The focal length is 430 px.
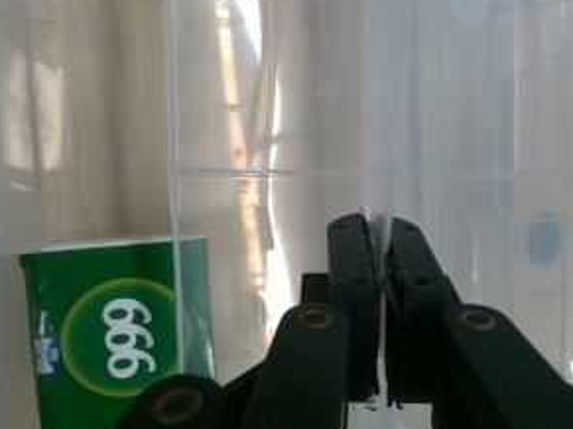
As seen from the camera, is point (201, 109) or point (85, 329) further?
point (201, 109)

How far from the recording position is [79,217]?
26.3 cm

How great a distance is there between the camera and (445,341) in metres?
0.07

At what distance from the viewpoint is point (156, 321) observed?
0.20 m

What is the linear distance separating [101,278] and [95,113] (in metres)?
0.11

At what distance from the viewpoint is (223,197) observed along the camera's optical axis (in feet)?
0.88

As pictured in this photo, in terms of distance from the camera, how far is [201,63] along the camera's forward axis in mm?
264

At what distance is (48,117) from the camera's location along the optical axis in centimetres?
26.0

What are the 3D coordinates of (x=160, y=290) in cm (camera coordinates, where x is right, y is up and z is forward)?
(-5.7, -3.5, 20.1)

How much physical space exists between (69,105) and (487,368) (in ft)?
0.88

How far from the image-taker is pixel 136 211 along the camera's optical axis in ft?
0.87

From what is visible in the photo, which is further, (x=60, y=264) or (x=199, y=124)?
(x=199, y=124)

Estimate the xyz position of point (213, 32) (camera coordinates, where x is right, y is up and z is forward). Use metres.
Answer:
(-0.043, 0.109, 0.263)

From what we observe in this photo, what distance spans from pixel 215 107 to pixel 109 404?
0.551ft

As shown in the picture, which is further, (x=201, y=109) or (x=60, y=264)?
(x=201, y=109)

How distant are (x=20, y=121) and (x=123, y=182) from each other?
6.3 centimetres

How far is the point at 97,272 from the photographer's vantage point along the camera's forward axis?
19.4cm

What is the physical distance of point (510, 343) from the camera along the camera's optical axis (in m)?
0.07

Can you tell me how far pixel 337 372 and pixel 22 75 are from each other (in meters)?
0.27

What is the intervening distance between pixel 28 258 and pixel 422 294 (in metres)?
0.17

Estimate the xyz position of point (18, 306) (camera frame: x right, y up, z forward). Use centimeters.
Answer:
(-14.4, -5.0, 24.7)
